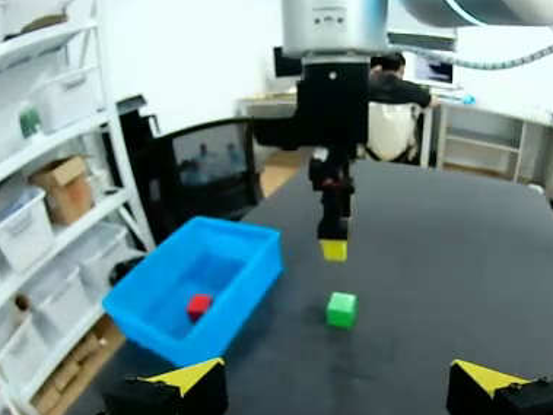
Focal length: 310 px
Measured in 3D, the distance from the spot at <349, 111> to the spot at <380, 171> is 605mm.
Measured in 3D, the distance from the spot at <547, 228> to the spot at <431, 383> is 509mm.
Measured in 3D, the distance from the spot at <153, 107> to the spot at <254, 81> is 1249mm.
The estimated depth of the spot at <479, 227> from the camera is 519mm.
